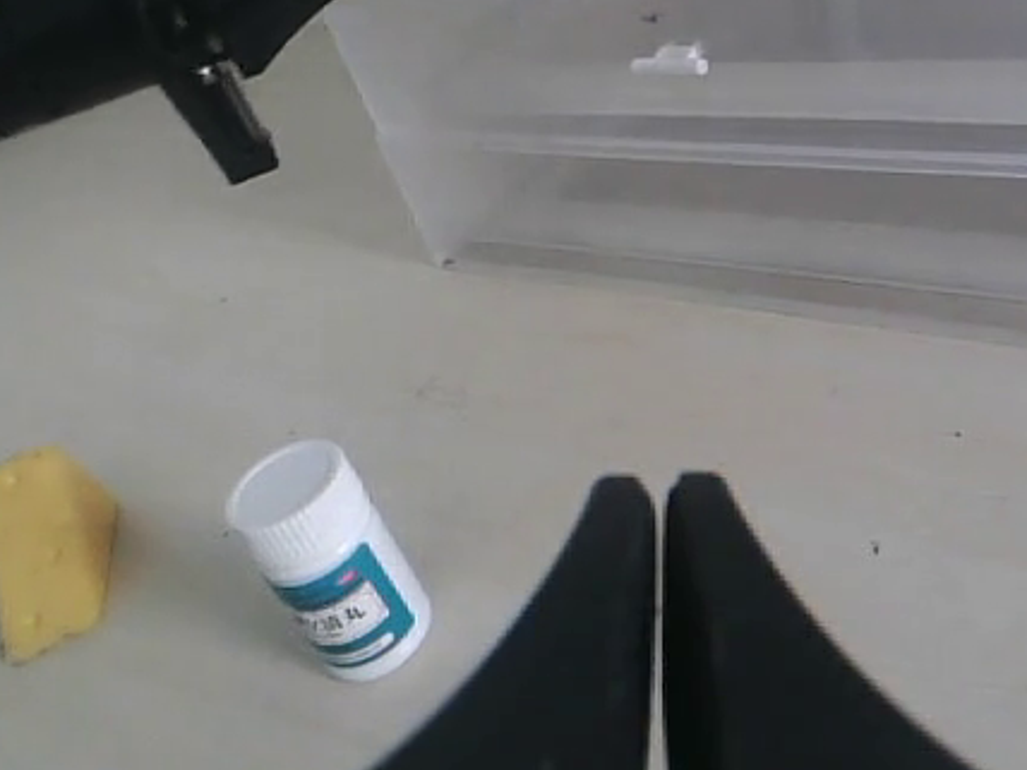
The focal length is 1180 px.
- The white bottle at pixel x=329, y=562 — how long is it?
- around 76 millimeters
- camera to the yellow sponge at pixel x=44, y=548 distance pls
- around 433 millimeters
